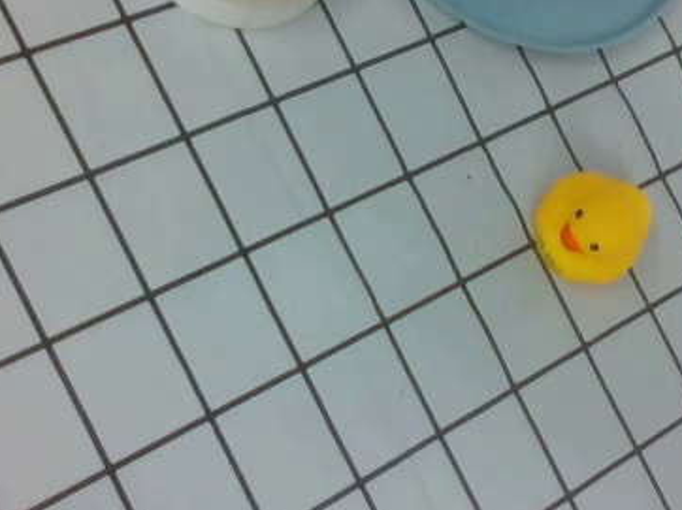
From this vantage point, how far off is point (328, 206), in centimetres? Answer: 44.3 cm
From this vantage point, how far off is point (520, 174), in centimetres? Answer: 48.5 cm
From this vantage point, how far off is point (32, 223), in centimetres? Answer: 39.3 cm
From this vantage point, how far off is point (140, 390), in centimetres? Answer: 39.7 cm
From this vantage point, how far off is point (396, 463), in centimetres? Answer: 43.3 cm
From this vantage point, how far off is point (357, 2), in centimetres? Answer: 46.8 cm
